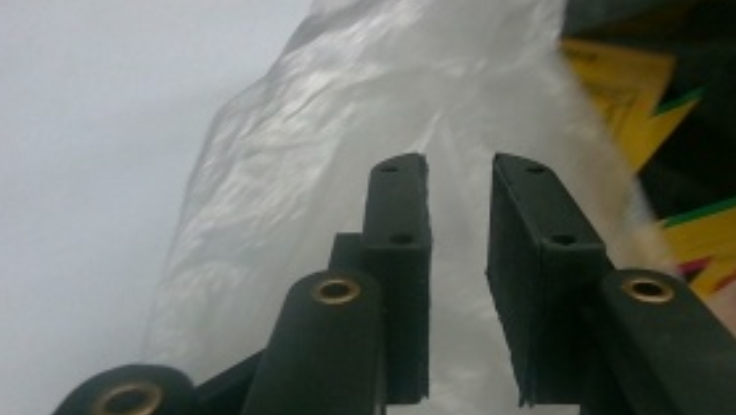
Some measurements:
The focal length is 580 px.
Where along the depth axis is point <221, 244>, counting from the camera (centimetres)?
Estimated at 18.6 cm.
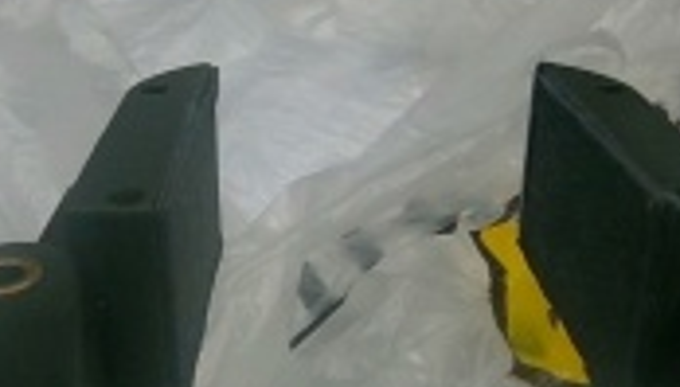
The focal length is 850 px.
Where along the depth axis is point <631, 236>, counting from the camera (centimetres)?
Estimated at 8.0 cm.
